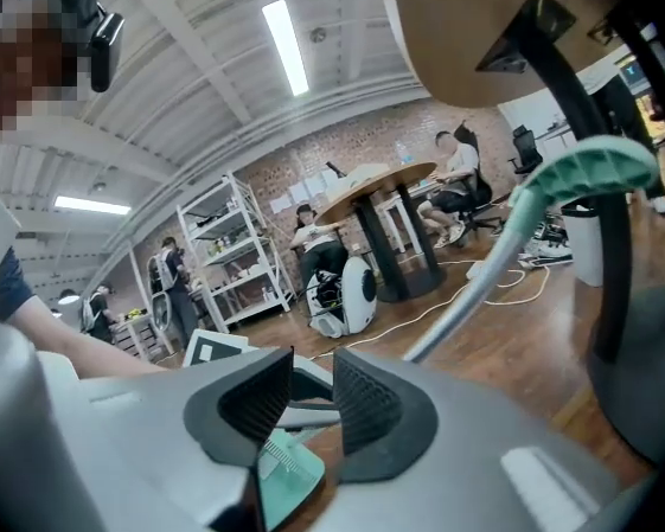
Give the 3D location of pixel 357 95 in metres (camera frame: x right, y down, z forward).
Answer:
(0.426, -2.533, 2.063)

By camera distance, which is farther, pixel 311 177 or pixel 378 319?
pixel 311 177

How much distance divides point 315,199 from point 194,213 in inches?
71.79

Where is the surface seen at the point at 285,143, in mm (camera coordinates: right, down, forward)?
(-712, -1913, 2415)

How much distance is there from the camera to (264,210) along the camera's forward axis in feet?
8.32

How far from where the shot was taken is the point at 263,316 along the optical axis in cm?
227.9

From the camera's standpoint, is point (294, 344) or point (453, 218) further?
point (453, 218)

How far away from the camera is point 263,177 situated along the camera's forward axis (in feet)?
8.15

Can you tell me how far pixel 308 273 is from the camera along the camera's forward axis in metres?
1.68

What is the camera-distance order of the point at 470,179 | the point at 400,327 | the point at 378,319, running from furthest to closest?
the point at 470,179, the point at 378,319, the point at 400,327

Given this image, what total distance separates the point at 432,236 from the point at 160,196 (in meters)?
4.43

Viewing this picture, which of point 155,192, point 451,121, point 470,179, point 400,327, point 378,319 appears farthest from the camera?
point 451,121

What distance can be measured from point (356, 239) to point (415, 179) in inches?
57.90

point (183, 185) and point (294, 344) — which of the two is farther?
point (183, 185)

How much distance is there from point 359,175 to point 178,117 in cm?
263.2

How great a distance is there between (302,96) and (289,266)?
2.71 m

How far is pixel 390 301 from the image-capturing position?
116.6 cm

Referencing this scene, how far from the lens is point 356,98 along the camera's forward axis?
7.014ft

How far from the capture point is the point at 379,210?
100.74 inches

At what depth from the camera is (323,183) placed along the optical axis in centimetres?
250.0

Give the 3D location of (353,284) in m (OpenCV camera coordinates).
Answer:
(0.104, 0.092, 0.872)

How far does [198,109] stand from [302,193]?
190.6 centimetres

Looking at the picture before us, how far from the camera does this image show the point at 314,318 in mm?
984
